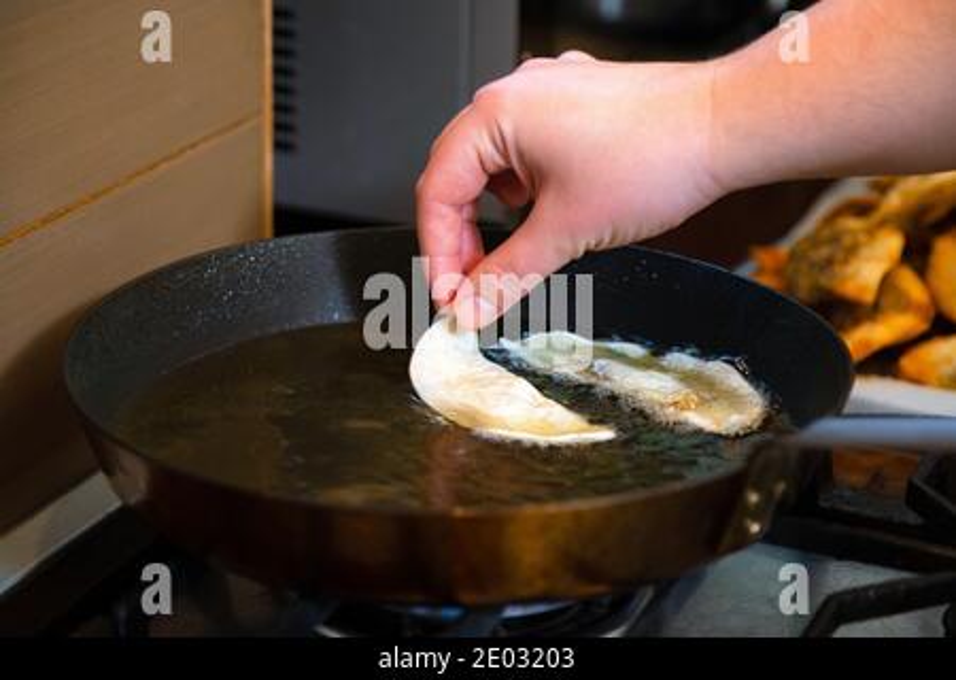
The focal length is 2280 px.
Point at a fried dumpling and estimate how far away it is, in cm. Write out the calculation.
Location: (651, 381)
Edge pixels: (504, 338), (765, 413)
Apparent size = √((765 − 504)² + (413 − 338)²) = 272 px
True size ≈ 10.9 cm
Depth = focal length × true size / apparent size = 2280 × 10.9 / 272 = 91.4 cm
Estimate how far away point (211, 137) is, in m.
0.99
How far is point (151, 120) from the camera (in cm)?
94.3
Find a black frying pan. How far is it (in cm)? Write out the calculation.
Location: (442, 534)
Edge pixels: (79, 406), (831, 413)
Apparent size = √((831 − 79)² + (413 − 406)²) = 752 px
True size ≈ 25.2 cm
Depth = focal length × true size / apparent size = 2280 × 25.2 / 752 = 76.4 cm
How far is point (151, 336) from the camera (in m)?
0.90
